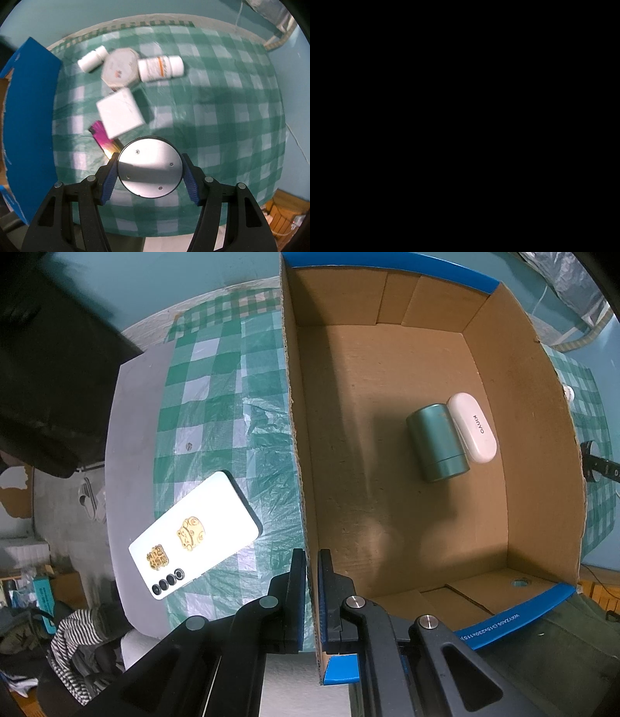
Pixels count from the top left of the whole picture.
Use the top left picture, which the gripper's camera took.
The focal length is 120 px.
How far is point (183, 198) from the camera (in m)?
0.15
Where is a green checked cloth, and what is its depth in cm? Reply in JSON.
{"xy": [222, 126], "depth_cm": 15.3}
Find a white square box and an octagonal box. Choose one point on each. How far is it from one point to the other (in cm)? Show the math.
White square box: at (120, 112), depth ≈ 13.7 cm
Octagonal box: at (121, 68), depth ≈ 14.8 cm
Difference across the image ≈ 6.4 cm
Depth difference = 14.8 - 13.7 = 1.1 cm
Distance = √(difference across the image² + depth difference²) = √(6.4² + 1.1²) = 6.5 cm
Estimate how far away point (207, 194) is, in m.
0.06
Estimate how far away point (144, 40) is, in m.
0.17
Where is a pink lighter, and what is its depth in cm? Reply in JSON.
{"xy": [101, 137], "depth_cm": 15.1}
